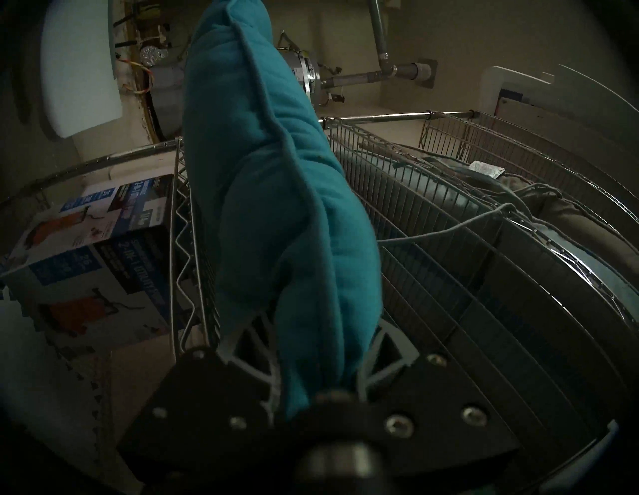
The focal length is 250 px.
Range to point column 355, row 91? -> about 107.2 inches
How far away does point column 166, row 315 sit from the point where this was shot? -> about 16.6 inches
is point column 397, row 116 closer than 10 inches to the camera
Reply YES or NO. -> NO
Quick check: how far is point column 404, row 257 from point column 166, row 315? -> about 19.0 inches
Work out whether point column 402, row 179 or point column 306, row 374 is the more distant one. -> point column 402, row 179
whats closer to the camera point column 110, row 222 or point column 404, row 257 -> point column 110, row 222
